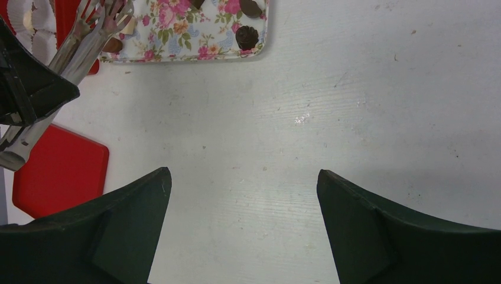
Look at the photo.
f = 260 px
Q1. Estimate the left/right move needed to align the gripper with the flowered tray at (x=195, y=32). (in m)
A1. left: 0.071

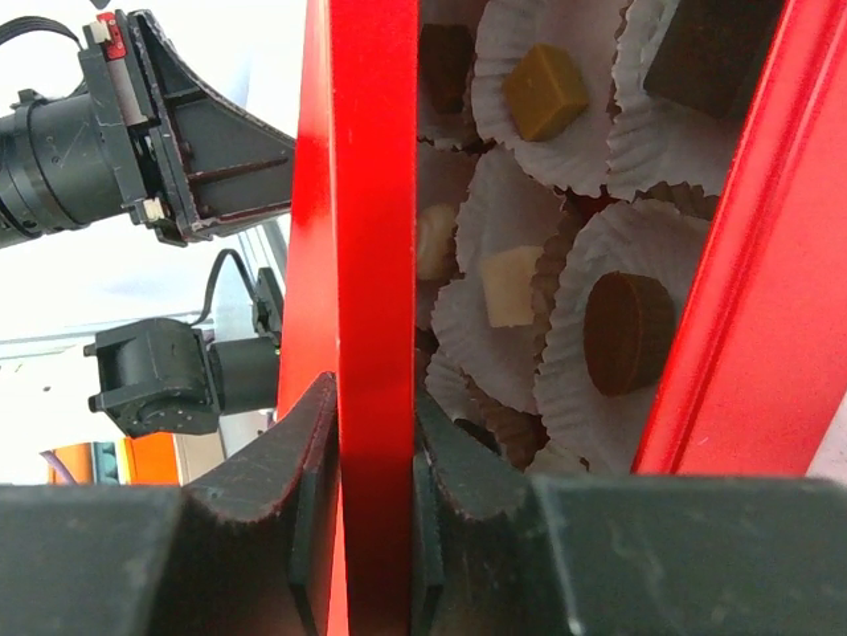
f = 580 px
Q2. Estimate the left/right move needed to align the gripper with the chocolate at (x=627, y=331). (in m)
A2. right: 0.083

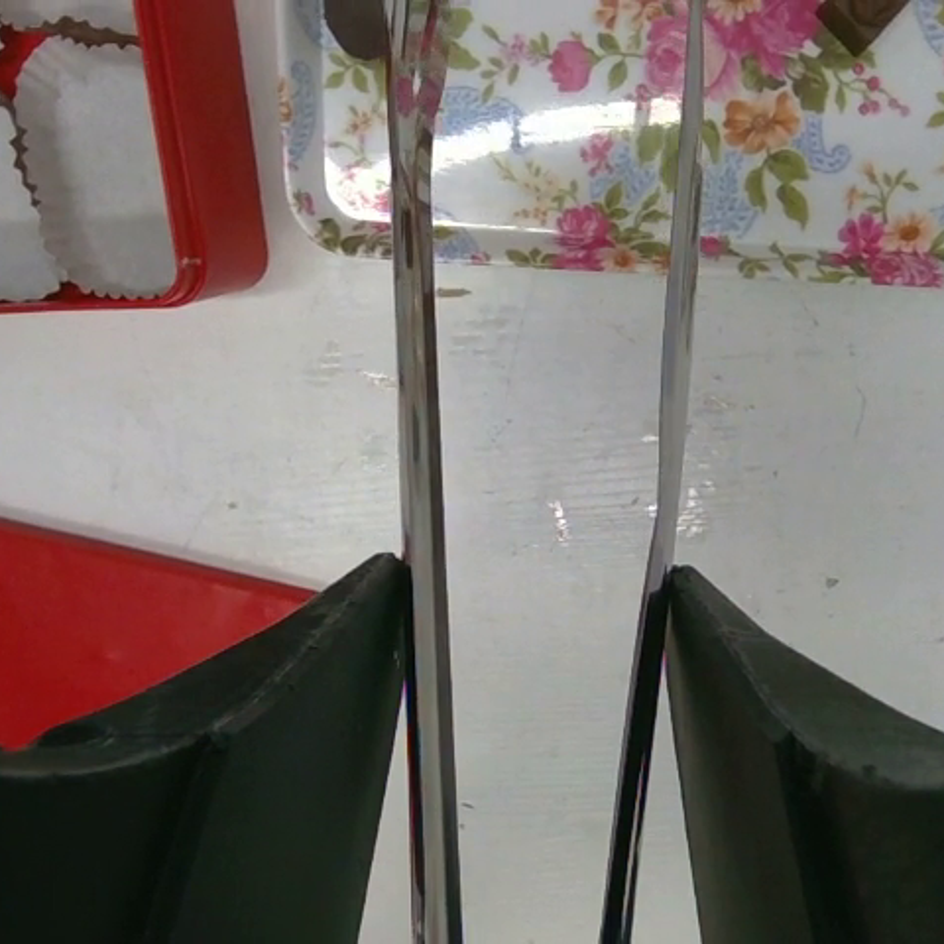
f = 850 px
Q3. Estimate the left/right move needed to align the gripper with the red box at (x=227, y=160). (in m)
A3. left: 0.106

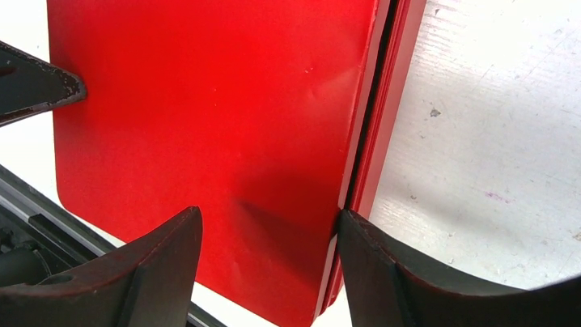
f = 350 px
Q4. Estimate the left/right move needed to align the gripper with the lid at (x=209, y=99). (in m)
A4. left: 0.027

